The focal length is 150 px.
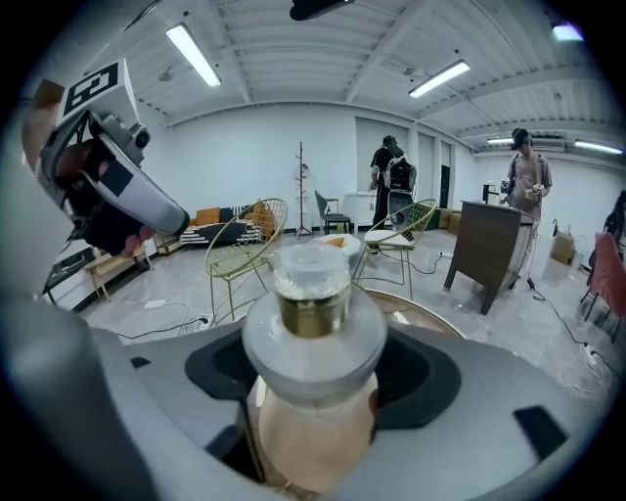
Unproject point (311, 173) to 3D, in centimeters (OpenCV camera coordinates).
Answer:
(-5.5, -156.3, 278.5)

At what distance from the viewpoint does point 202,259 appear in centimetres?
191.6

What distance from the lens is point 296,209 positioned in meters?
2.98

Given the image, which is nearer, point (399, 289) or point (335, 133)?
point (399, 289)

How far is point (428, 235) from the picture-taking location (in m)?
2.63

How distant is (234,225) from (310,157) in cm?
196.1

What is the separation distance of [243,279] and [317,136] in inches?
115.86

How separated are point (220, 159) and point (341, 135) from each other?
8.283ft

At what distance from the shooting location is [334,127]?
2530 millimetres

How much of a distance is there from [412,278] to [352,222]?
5.930ft

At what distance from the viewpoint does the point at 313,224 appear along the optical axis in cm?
312.0

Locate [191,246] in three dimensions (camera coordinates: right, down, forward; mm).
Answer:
(-2594, -118, 2622)

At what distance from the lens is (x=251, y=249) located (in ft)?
7.43

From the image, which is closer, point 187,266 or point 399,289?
point 399,289

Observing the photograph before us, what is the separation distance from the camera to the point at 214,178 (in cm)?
253.2

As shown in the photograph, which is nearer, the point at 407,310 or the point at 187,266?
the point at 407,310

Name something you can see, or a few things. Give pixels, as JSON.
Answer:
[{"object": "small container", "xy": [313, 328]}]

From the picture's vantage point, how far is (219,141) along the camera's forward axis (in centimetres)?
231.8
